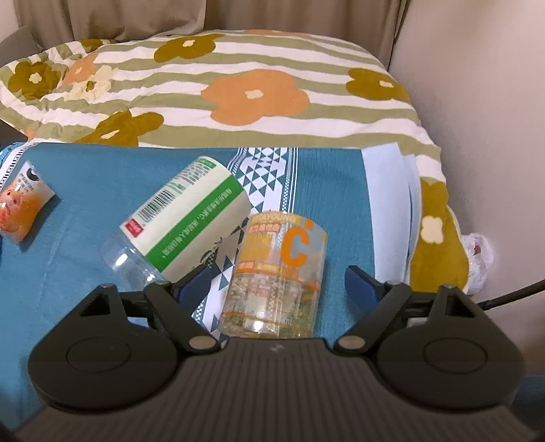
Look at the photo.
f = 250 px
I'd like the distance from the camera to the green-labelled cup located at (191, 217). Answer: 155 mm
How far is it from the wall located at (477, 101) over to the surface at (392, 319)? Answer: 687 mm
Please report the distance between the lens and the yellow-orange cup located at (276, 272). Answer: 132 mm
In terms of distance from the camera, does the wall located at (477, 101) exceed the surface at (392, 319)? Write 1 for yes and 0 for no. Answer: 1
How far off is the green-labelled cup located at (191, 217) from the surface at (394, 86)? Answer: 784 mm
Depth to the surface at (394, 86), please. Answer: 671 mm
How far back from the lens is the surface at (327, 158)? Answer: 262 mm
